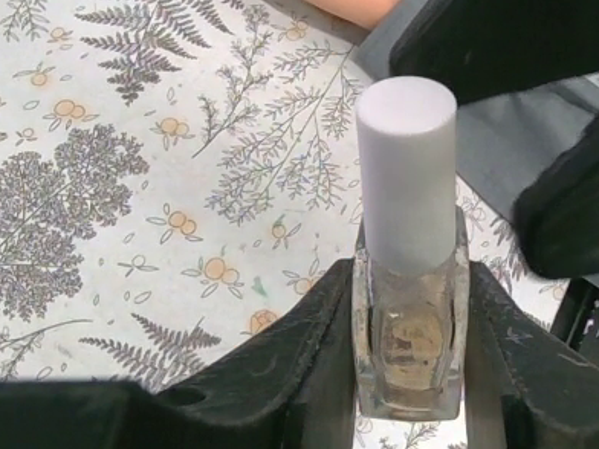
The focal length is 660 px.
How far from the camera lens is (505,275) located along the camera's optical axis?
40.9 centimetres

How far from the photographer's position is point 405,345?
0.115 metres

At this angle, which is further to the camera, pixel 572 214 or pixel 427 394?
pixel 427 394

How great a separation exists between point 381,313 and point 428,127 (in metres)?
0.038

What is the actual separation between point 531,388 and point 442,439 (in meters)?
0.321

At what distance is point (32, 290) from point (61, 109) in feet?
0.358

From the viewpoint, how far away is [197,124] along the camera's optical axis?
0.421m

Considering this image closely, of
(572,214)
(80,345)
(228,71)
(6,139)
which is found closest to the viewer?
(572,214)

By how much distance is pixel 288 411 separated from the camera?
7.0 centimetres

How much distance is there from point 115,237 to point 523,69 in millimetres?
315

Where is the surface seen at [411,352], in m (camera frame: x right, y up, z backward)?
(0.020, -0.022, -0.115)

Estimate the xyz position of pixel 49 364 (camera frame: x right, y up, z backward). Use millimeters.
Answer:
(-125, -71, -369)

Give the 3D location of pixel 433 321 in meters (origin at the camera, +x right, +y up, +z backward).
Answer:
(0.023, -0.017, -0.113)

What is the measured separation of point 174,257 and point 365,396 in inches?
11.13

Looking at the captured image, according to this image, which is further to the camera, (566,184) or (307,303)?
(307,303)

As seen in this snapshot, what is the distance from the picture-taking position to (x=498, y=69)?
113mm

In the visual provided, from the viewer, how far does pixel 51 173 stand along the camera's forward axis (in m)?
0.401

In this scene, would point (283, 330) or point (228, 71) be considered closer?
point (283, 330)

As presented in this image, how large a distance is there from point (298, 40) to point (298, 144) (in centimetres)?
7.8

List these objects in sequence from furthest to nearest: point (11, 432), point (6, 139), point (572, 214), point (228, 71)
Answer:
point (228, 71) > point (6, 139) > point (572, 214) > point (11, 432)

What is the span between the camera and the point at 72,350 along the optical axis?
14.65 inches

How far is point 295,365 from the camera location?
8.8cm

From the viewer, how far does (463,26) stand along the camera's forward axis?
10.7 centimetres
